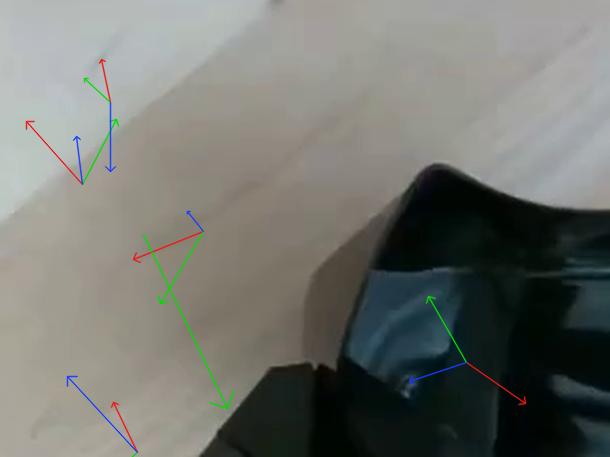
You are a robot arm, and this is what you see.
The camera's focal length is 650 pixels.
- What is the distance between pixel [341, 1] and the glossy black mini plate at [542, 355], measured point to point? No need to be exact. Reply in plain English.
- roughly 0.09 metres
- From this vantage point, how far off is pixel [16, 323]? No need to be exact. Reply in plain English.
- I'd estimate 0.14 metres.
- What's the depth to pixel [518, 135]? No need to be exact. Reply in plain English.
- It's 0.16 metres away.
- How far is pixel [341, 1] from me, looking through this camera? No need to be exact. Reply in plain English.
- It's about 0.15 metres away.
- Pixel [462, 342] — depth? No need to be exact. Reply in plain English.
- 0.14 metres.
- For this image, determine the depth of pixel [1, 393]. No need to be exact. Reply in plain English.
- 0.14 metres.
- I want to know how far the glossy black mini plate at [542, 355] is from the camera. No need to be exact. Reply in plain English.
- The camera is 0.15 metres from the glossy black mini plate at [542, 355].
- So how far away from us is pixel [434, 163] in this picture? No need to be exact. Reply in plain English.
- Pixel [434, 163] sits about 0.15 metres away.
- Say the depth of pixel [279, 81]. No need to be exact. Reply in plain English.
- Somewhere near 0.15 metres.
